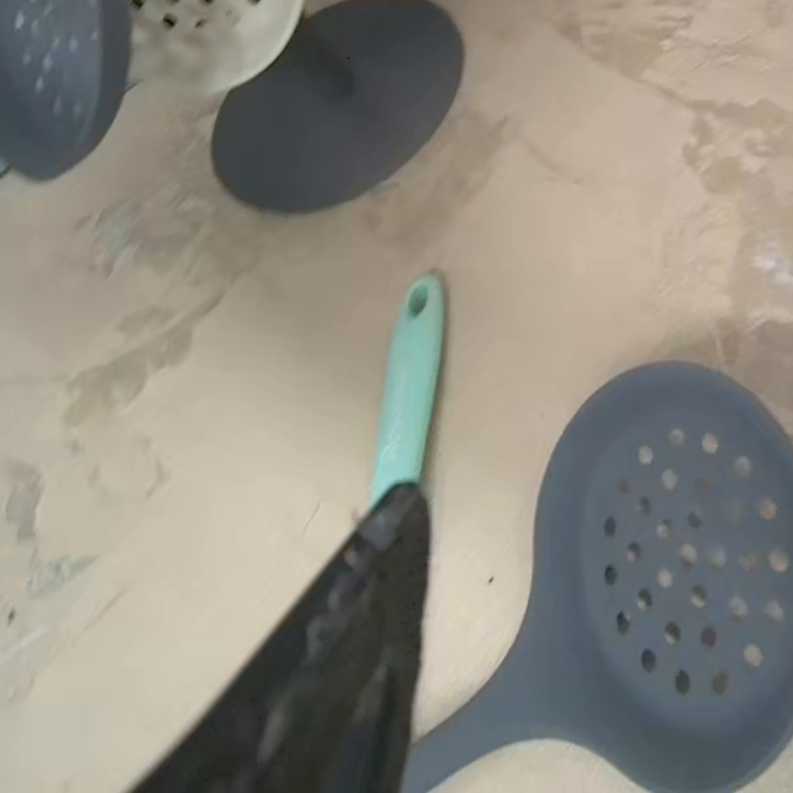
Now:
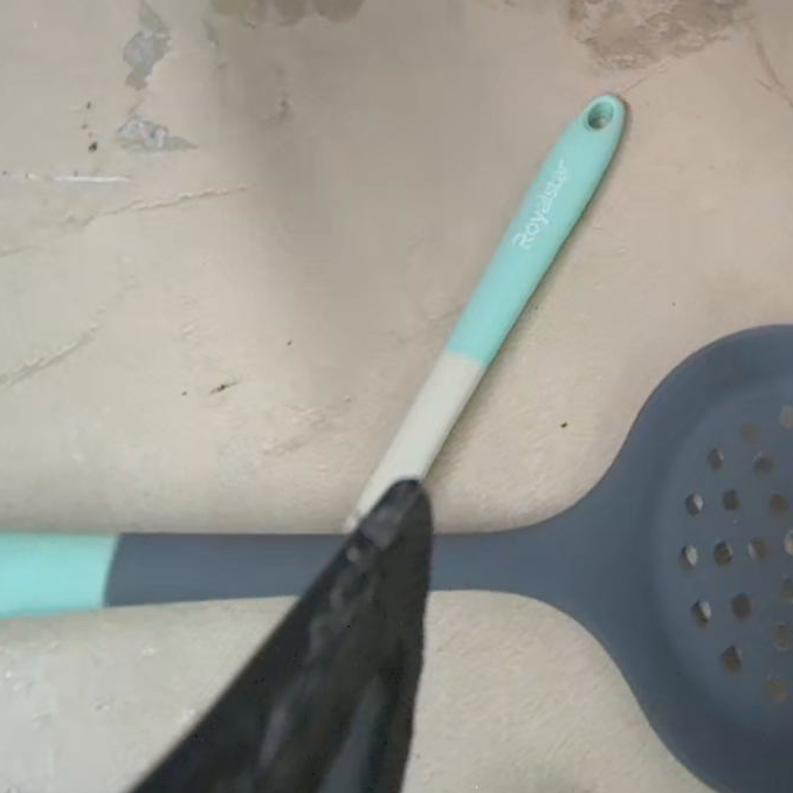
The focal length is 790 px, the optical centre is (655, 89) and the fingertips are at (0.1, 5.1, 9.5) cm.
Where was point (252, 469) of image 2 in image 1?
out of view
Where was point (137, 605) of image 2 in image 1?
out of view
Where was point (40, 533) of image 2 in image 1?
out of view
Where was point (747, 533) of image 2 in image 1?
[655, 570]
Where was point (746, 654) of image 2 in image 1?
[691, 670]
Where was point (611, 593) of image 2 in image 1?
[576, 693]
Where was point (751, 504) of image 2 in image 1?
[649, 544]
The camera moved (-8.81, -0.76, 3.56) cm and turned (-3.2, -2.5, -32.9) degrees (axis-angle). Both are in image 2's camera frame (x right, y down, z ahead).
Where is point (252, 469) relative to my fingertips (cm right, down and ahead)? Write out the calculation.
In image 1: out of view, so can't triangulate
Depth ≈ 22.7 cm
Right of the camera ≈ -11.6 cm
Down from the camera ≈ 10.2 cm
From the fingertips = (right, down, depth) - fingertips = (-11.6, 10.2, 22.7) - (0.1, 5.1, 9.5) = (-11.7, 5.1, 13.2) cm
Between the fingers? no
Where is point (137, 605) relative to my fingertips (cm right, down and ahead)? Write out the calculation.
In image 1: out of view, so can't triangulate
Depth ≈ 19.1 cm
Right of the camera ≈ -12.6 cm
Down from the camera ≈ 11.7 cm
From the fingertips = (right, down, depth) - fingertips = (-12.6, 11.7, 19.1) - (0.1, 5.1, 9.5) = (-12.7, 6.6, 9.6) cm
Between the fingers? no
